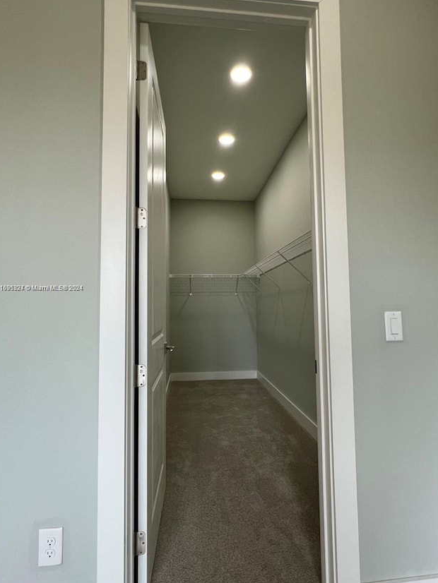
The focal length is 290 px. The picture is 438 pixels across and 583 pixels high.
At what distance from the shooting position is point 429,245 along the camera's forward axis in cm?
120

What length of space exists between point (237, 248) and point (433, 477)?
3915mm

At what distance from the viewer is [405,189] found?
1.19 m

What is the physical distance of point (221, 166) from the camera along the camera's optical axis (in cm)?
356

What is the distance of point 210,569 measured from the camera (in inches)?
51.7

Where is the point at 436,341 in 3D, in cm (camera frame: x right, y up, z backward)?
(87, -20, -118)

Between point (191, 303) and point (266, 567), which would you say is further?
point (191, 303)

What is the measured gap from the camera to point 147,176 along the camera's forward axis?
3.88 feet

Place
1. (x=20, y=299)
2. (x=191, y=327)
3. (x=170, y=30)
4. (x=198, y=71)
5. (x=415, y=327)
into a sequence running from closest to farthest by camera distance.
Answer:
1. (x=20, y=299)
2. (x=415, y=327)
3. (x=170, y=30)
4. (x=198, y=71)
5. (x=191, y=327)

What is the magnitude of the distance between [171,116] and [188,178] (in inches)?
51.8

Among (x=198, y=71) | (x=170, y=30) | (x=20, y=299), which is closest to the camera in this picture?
(x=20, y=299)

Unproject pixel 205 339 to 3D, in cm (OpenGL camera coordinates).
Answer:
(-22, -75, -459)

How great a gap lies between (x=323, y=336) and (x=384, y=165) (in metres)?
0.73

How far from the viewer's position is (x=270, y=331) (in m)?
3.86

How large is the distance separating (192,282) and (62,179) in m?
3.57

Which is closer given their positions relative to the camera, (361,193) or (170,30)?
(361,193)

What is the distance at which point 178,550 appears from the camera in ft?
4.64

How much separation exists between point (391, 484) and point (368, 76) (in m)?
1.61

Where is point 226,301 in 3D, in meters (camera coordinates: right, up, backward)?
(0.12, -0.15, -4.66)

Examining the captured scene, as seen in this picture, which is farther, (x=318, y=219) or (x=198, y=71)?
(x=198, y=71)

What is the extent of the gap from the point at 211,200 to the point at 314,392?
3.31 metres

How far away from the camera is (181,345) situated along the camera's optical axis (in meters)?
4.53

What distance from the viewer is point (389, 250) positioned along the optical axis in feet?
3.86
